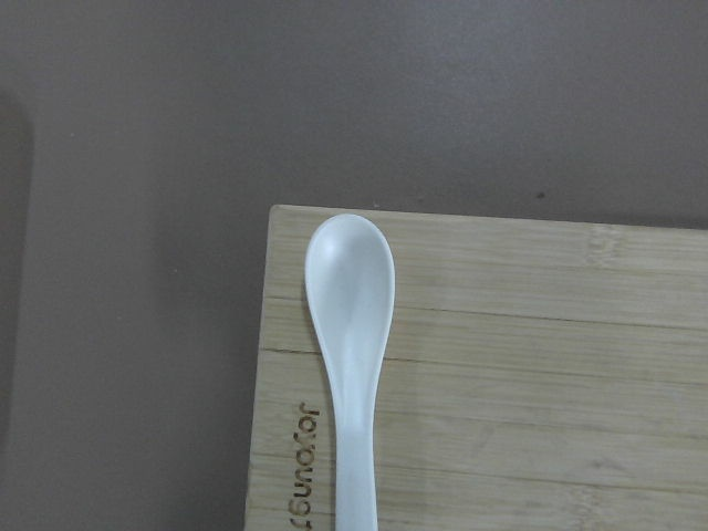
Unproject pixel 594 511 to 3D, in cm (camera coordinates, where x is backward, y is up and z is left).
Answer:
(-21.0, -10.2, -9.9)

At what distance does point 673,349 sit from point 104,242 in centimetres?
25.8

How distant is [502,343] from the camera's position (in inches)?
8.47

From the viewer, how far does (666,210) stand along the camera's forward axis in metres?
0.230

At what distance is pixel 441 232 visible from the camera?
219 millimetres

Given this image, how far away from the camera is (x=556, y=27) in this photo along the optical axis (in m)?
0.237

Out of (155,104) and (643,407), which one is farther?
(155,104)

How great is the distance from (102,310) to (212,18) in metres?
0.150

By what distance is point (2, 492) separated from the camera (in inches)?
9.55

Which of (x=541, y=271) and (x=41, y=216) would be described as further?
(x=41, y=216)

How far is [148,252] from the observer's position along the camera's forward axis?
0.244m

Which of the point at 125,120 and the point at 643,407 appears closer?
the point at 643,407

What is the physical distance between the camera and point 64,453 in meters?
0.242

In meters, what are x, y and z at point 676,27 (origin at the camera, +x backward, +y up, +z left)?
(-0.234, 0.109, -0.148)

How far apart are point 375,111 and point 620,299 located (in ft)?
0.445

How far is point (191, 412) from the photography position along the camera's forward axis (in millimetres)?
239

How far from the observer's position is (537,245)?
0.217 m

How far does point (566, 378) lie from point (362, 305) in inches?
3.56

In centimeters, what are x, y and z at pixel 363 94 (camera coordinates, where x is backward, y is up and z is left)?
(-24.1, 8.0, -0.4)

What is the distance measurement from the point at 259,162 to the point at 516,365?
0.148 meters

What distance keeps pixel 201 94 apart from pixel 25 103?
0.289 feet
